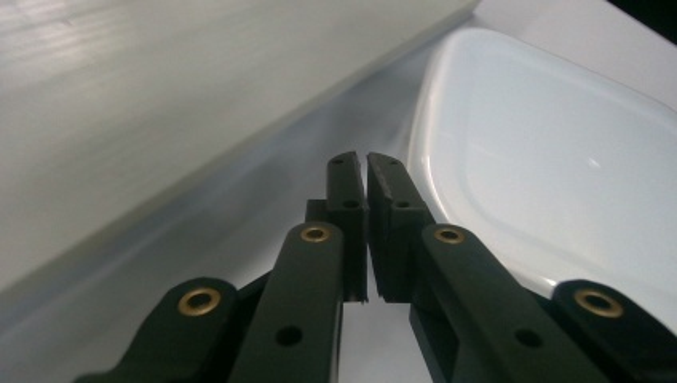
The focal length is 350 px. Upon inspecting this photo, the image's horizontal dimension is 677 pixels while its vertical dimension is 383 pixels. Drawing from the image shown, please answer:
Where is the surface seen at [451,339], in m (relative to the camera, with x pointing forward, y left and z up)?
(0.070, -0.023, -0.030)

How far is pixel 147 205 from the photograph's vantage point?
0.406 feet

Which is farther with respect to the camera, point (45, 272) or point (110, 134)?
point (110, 134)

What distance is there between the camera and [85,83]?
0.139 metres

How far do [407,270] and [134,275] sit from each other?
97 mm

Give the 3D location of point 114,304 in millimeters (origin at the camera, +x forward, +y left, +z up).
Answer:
(117, 76, -38)

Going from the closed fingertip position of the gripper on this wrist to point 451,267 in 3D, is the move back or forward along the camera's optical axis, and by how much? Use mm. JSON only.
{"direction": "back", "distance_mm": 45}

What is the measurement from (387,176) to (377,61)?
0.121 m

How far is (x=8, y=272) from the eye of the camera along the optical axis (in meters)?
0.101

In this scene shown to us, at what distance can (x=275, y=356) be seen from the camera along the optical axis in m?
0.049

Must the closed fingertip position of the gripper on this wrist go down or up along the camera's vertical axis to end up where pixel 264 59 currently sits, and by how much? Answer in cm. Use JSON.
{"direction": "up", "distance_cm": 6.8}

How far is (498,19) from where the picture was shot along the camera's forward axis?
29.0cm

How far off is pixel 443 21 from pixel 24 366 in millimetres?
274

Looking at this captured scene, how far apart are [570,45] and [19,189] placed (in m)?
0.382

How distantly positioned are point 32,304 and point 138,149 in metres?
0.060

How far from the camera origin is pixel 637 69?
1.018 ft

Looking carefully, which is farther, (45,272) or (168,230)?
(168,230)

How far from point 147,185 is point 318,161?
2.95 inches

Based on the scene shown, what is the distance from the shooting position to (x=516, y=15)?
30.2 centimetres

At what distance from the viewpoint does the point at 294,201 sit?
15.4cm

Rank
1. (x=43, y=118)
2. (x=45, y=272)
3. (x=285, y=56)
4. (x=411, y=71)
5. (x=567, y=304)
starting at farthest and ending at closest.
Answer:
(x=411, y=71) > (x=285, y=56) > (x=43, y=118) > (x=45, y=272) > (x=567, y=304)

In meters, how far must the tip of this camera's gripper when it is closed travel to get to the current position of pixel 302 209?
0.050

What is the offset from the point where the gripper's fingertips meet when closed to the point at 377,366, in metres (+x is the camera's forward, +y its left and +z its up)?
(0.017, -0.005, -0.063)

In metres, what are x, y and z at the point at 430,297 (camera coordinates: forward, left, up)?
(0.075, -0.020, -0.023)

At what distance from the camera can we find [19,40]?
14.2cm

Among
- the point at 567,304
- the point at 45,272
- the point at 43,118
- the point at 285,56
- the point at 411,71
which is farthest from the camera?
the point at 411,71

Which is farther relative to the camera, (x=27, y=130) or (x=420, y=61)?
(x=420, y=61)
